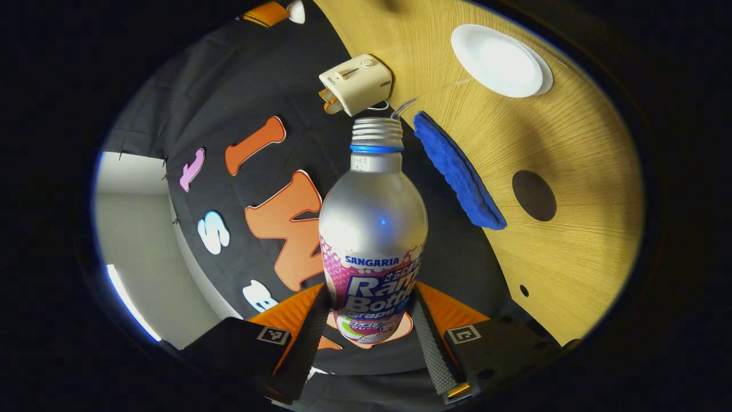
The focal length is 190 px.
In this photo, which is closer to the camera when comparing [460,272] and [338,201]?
[338,201]

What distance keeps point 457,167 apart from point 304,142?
1.564 feet

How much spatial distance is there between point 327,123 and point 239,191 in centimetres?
42.9

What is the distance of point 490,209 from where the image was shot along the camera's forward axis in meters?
0.315

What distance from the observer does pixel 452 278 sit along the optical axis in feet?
1.491

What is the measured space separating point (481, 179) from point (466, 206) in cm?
10.7

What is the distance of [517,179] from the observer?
0.659 ft

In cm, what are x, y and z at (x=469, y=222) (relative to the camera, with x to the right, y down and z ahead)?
(29.7, 4.3, 46.7)

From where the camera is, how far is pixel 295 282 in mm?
518

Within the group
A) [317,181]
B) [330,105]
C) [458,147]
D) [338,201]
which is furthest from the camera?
[317,181]

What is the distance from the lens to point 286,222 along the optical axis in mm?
529

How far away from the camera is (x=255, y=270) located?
0.556 metres

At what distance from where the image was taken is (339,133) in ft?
1.779

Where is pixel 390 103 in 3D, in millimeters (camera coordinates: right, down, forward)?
(80, -396, 510)

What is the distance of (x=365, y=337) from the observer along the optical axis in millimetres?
111

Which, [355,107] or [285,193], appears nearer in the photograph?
[355,107]

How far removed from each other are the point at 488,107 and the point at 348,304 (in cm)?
28.9
